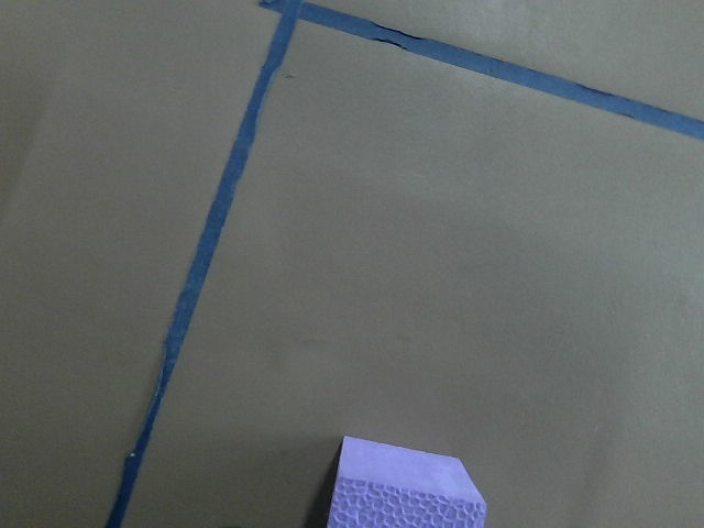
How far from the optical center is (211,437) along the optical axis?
0.863 ft

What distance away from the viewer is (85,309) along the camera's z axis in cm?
26.9

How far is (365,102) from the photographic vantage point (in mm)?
275

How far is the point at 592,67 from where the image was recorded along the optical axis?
0.901 feet

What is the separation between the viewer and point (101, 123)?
0.905 ft

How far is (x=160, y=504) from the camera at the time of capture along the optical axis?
261 mm

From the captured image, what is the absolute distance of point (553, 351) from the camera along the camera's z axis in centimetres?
26.5

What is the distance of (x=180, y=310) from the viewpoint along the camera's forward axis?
26.8cm

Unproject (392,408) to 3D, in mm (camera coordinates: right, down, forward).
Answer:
(20, 76, 264)

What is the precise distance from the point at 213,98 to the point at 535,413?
238 mm

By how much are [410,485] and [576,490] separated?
0.11m

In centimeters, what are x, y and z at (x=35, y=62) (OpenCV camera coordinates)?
(-17.5, -11.0, 27.9)

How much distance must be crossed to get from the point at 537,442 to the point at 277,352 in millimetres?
142

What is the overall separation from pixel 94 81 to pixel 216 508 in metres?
0.24

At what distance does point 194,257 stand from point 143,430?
0.09m

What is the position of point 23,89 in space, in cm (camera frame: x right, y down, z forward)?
(-18.1, -9.5, 27.8)

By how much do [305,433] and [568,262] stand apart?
164 mm

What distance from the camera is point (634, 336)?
0.869 ft
